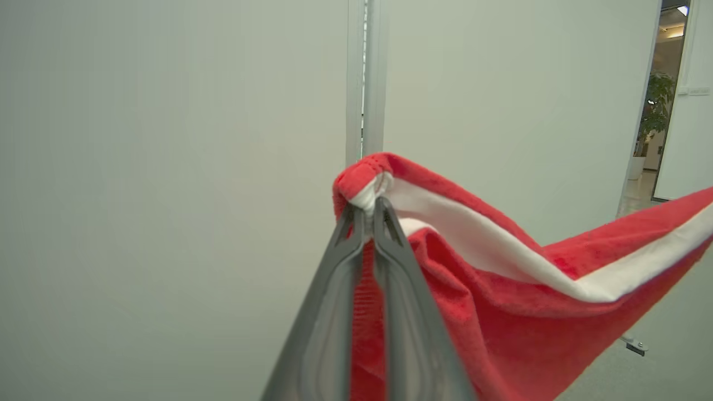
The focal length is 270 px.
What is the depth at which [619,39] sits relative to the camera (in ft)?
2.286

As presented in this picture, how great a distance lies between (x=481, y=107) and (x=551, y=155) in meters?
0.302

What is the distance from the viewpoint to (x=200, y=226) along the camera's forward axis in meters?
0.393

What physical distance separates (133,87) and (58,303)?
11.84 inches

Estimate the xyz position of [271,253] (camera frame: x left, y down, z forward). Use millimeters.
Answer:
(140, 103, 448)

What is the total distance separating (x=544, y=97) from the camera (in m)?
0.664

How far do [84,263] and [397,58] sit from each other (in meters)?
0.555

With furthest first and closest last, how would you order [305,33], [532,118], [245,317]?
[532,118] → [245,317] → [305,33]

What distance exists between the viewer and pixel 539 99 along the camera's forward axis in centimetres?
65.7

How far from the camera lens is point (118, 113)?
32.5cm

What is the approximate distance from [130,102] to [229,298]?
0.310 metres

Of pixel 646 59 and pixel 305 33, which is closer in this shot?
pixel 305 33

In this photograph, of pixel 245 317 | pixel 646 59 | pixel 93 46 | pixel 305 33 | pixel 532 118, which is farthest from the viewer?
pixel 646 59

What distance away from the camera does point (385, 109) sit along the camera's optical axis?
1.594 feet

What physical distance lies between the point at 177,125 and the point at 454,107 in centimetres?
48.9

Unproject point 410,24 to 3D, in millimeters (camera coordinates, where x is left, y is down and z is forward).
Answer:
(-96, -293, 473)

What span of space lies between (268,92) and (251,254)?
253 millimetres

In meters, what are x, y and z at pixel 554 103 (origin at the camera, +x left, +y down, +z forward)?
(-0.509, -0.225, 0.685)

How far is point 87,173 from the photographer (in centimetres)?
32.5

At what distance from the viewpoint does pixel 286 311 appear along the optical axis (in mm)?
478

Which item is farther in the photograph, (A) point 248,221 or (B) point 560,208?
(B) point 560,208

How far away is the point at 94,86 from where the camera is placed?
1.012 ft

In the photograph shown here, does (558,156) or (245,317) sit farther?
(558,156)
